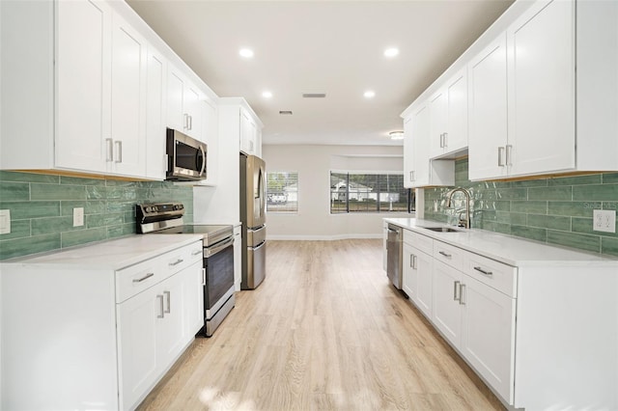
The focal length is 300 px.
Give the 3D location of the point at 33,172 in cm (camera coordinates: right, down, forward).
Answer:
(-153, -19, 166)

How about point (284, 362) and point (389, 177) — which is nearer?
point (284, 362)

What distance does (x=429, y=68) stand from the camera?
11.0 feet

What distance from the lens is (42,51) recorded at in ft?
4.72

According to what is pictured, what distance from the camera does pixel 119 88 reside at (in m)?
1.90

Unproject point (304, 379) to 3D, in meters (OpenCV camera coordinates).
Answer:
(-0.03, 1.18, 2.02)

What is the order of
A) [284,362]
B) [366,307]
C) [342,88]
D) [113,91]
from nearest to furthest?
[113,91] < [284,362] < [366,307] < [342,88]

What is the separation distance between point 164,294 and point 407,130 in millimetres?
3698

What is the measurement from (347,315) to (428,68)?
285 centimetres

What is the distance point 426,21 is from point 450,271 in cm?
203

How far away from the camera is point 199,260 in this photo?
8.17ft

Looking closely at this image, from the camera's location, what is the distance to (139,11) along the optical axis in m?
2.35

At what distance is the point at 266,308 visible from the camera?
10.8 feet

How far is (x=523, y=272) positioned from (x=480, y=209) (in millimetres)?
1621

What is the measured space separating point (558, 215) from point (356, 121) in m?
4.09

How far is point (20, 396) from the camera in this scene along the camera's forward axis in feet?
4.92

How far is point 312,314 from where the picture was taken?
10.3 feet

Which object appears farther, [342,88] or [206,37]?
[342,88]

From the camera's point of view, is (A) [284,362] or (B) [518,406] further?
(A) [284,362]

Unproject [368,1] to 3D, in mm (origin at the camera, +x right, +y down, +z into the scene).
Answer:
(436, -1499, 2191)

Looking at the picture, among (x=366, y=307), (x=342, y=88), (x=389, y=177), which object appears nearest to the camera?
(x=366, y=307)

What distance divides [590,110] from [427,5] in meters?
1.36

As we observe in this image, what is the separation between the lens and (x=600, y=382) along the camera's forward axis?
1548 millimetres
